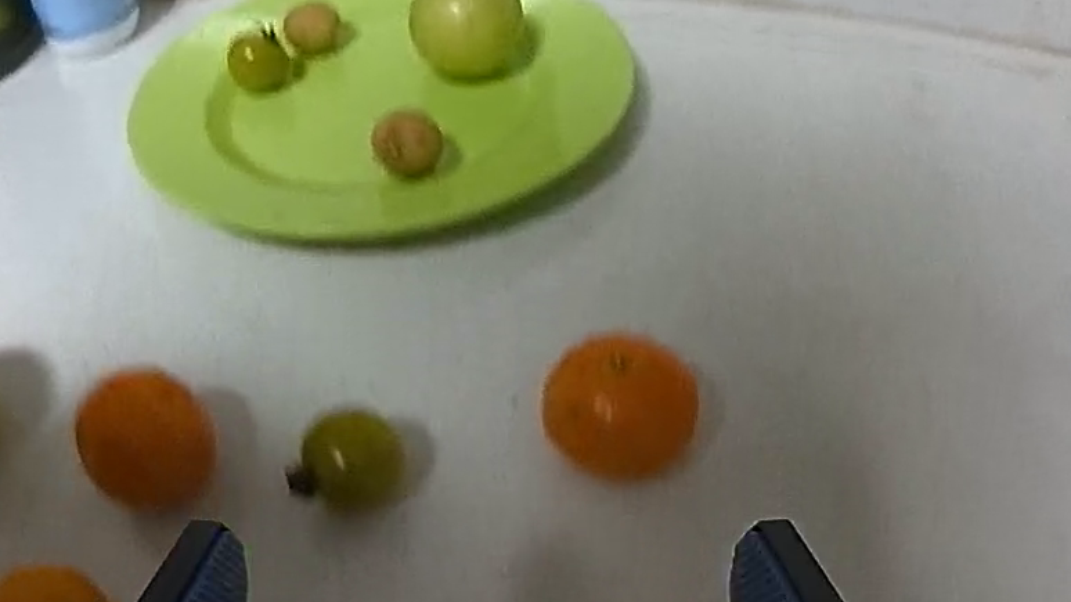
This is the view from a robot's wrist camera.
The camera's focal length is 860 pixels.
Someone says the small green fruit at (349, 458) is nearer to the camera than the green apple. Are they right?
yes

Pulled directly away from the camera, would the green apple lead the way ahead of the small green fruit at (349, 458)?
yes

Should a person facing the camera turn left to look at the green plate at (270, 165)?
no

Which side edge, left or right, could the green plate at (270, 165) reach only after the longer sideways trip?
right

